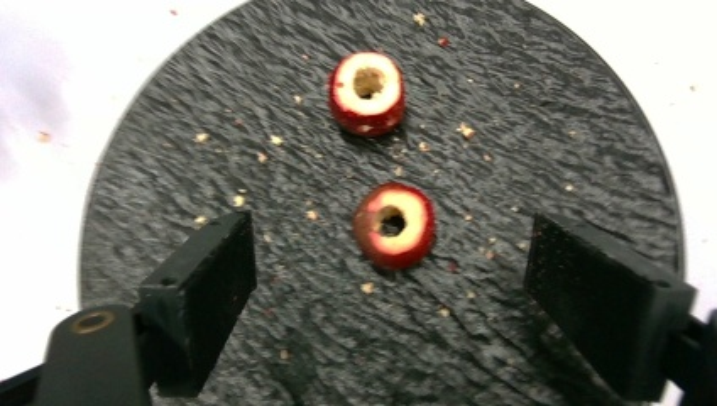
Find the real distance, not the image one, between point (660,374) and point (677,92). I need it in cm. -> 13.3 centimetres
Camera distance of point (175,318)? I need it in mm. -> 63 millimetres
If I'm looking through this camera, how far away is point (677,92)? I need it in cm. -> 14.5 centimetres
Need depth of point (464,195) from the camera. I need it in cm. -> 13.7 centimetres
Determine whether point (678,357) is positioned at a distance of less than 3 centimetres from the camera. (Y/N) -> N
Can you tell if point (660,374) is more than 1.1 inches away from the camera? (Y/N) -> Y
